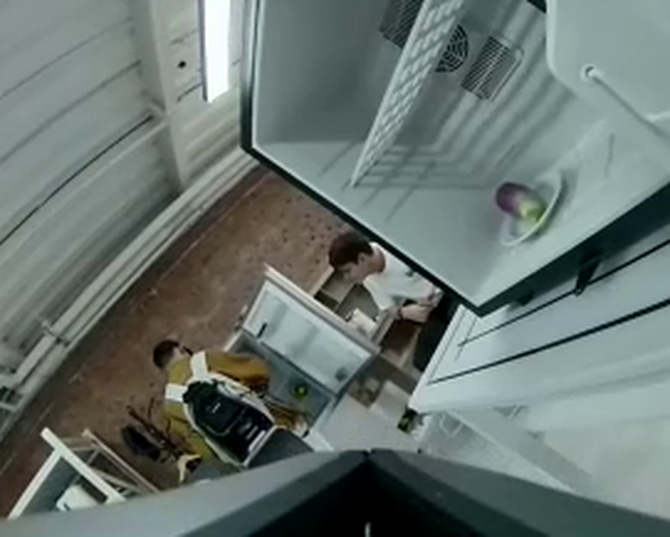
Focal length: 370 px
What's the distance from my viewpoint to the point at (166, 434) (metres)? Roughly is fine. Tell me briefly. 2.5 meters, roughly.
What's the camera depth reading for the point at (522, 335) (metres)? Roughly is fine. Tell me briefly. I'd say 0.4 meters.
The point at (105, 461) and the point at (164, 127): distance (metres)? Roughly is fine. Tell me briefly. roughly 2.4 meters
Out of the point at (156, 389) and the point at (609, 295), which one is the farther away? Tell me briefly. The point at (156, 389) is deeper.
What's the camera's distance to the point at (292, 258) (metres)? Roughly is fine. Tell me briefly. The camera is 3.4 meters from the point at (292, 258).
